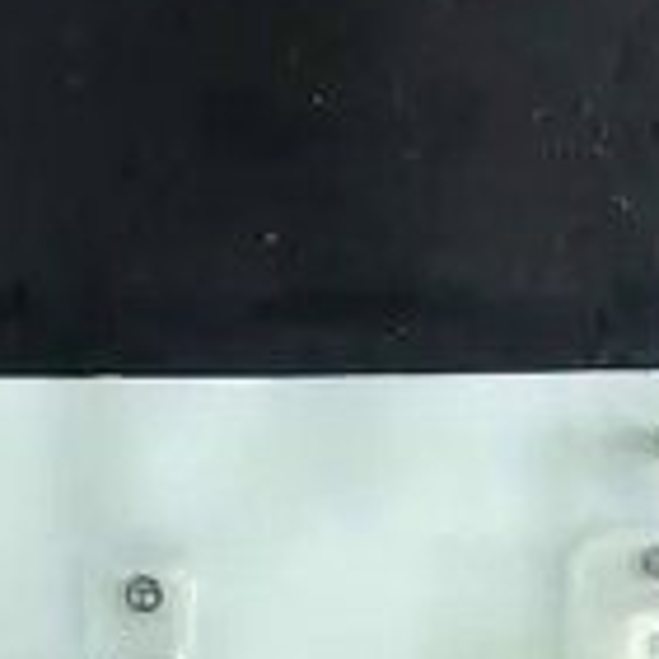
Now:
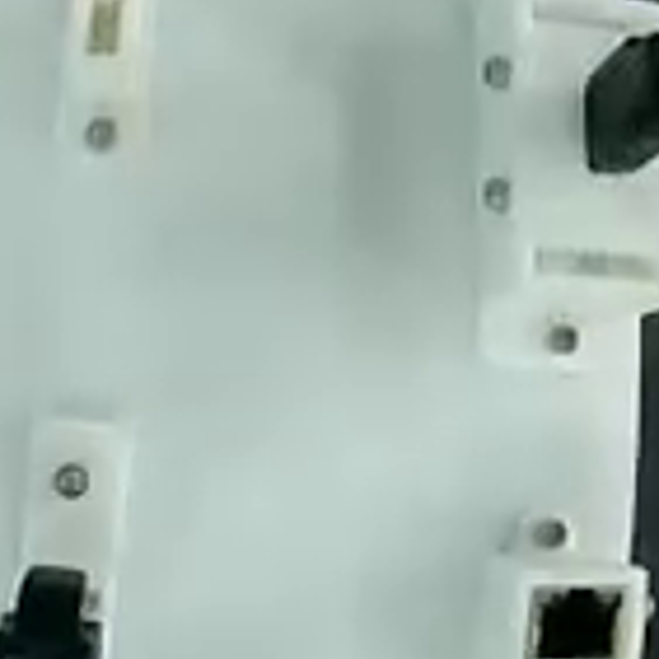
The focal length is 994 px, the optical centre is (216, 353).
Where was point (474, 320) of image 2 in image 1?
out of view
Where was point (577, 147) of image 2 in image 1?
out of view
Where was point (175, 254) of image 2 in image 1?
out of view
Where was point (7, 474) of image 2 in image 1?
out of view
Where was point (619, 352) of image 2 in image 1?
out of view
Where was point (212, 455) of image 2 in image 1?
out of view
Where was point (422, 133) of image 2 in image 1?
out of view
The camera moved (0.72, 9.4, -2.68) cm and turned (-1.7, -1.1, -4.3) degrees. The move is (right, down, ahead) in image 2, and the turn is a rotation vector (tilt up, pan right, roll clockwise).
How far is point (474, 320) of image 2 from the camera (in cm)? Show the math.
In image 1: out of view, so can't triangulate
Estimated depth ~ 15.9 cm
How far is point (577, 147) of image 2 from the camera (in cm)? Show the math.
In image 1: out of view, so can't triangulate
Estimated depth ~ 14.1 cm
